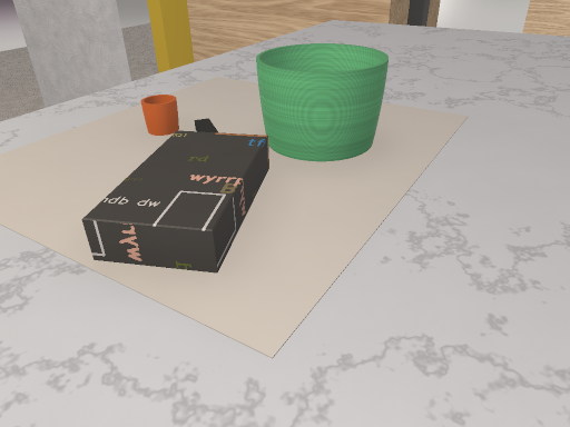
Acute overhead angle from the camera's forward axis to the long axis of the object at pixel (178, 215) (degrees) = 11 deg
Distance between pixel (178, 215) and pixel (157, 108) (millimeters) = 210 millimeters
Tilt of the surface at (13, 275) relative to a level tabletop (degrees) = 0 deg
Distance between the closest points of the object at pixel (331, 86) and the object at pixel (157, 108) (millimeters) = 89 millimeters
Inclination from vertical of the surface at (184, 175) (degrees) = 90 deg
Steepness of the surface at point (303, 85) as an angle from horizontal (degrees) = 88 deg
